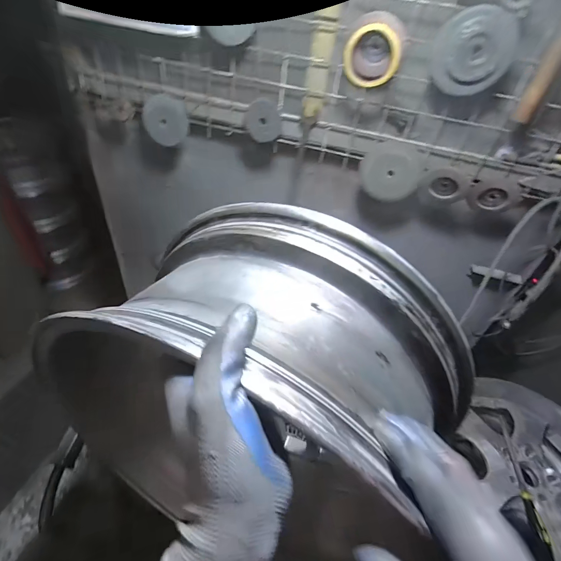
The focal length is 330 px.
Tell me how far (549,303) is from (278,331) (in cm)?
92.5

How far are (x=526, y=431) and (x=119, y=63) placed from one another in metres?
1.263

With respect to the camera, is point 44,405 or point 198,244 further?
point 44,405

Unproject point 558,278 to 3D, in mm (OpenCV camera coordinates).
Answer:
(700, -6, 837)

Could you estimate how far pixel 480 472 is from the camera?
765mm

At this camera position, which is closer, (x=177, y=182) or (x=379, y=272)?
(x=379, y=272)

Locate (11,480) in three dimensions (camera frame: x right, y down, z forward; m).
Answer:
(-0.894, 0.664, 1.105)

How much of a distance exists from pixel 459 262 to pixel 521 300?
6.49 inches

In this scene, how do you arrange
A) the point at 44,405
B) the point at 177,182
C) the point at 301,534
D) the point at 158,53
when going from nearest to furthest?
1. the point at 301,534
2. the point at 158,53
3. the point at 177,182
4. the point at 44,405

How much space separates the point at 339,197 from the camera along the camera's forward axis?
78.5 centimetres

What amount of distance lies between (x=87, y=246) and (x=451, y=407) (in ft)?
5.948

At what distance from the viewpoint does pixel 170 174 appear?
2.645ft

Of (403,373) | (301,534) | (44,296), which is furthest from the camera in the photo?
(44,296)

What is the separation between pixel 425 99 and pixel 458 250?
37.7 cm

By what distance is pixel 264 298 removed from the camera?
323mm

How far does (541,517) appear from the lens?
27.05 inches

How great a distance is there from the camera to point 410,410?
1.052ft

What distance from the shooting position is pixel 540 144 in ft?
1.955

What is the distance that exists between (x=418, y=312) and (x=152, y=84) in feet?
2.352

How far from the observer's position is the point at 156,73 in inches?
27.49

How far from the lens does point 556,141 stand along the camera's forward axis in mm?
586

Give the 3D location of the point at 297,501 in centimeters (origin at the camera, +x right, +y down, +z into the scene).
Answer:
(2.5, 33.1, 50.0)

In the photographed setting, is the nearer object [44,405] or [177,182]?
[177,182]
